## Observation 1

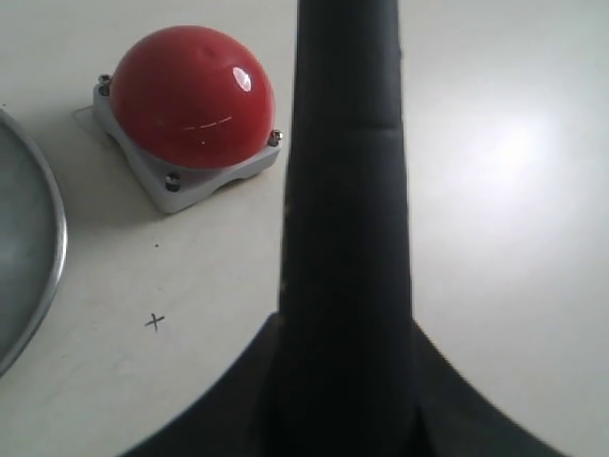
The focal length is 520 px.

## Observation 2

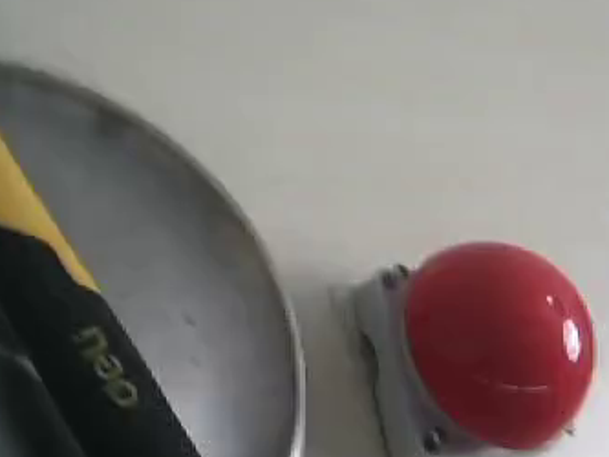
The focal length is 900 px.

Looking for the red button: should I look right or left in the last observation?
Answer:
right
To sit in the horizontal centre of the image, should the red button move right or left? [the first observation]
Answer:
right
